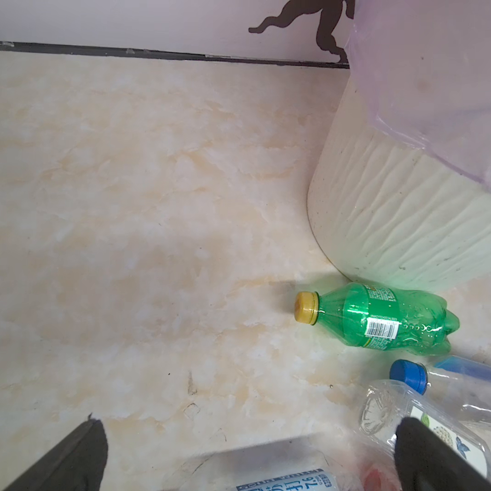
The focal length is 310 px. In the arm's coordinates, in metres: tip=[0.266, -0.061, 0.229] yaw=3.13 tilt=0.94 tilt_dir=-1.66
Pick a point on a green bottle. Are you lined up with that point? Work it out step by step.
Green bottle: pixel (376, 317)
Spot straight below the gripper: (218, 433)
Gap right in the picture ≈ 0.144 m
Gap up in the picture ≈ 0.092 m
Picture right, in the arm's axes = (cos(yaw), sin(yaw)) = (cos(3.13), sin(3.13)) = (-1.000, 0.012)
Picture up, in the arm's axes = (-sin(yaw), cos(yaw)) = (-0.012, -1.000)
Move = gap right * picture right + gap up * picture up = 0.144 * (-1.000, 0.012) + 0.092 * (-0.012, -1.000) = (-0.145, -0.090) m
Target = tip + move = (0.266, -0.061) + (-0.145, -0.090) = (0.121, -0.151) m
Distance to move = sqrt((-0.145)^2 + (-0.090)^2) = 0.171 m
Lined up (within 0.02 m)? 0.171 >= 0.02, so no
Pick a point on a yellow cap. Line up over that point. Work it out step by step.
Yellow cap: pixel (308, 300)
Spot straight below the gripper: (218, 433)
Gap right in the picture ≈ 0.084 m
Gap up in the picture ≈ 0.110 m
Picture right, in the arm's axes = (cos(yaw), sin(yaw)) = (cos(3.13), sin(3.13)) = (-1.000, 0.012)
Picture up, in the arm's axes = (-sin(yaw), cos(yaw)) = (-0.012, -1.000)
Move = gap right * picture right + gap up * picture up = 0.084 * (-1.000, 0.012) + 0.110 * (-0.012, -1.000) = (-0.085, -0.109) m
Target = tip + move = (0.266, -0.061) + (-0.085, -0.109) = (0.181, -0.170) m
Distance to move = sqrt((-0.085)^2 + (-0.109)^2) = 0.138 m
Already lined up (within 0.02 m)? 0.138 >= 0.02, so no
